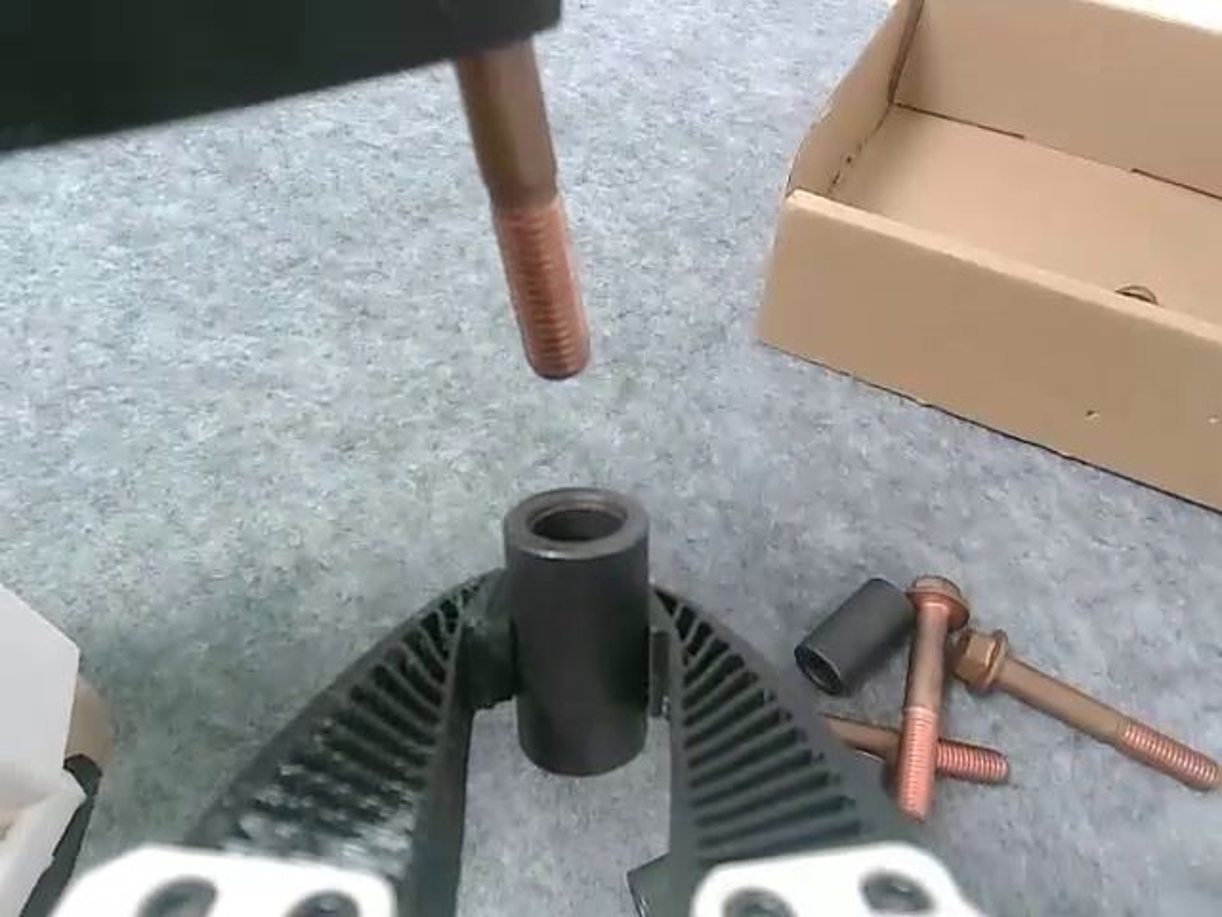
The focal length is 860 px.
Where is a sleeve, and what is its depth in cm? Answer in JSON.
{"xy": [575, 633], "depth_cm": 11.4}
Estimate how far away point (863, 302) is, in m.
0.29
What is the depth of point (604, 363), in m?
0.32
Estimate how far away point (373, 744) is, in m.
0.09
